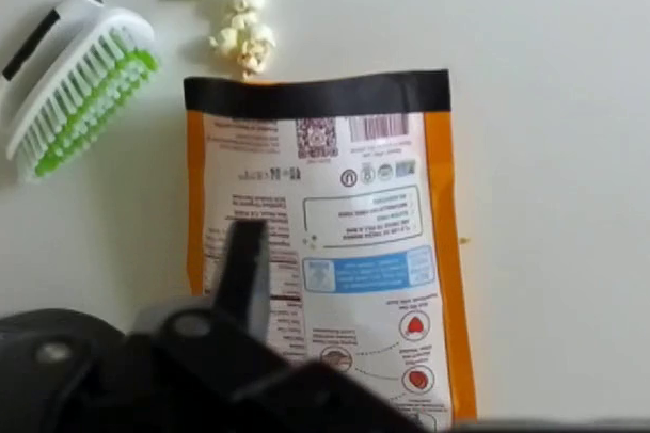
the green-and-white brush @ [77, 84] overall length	10.2 centimetres
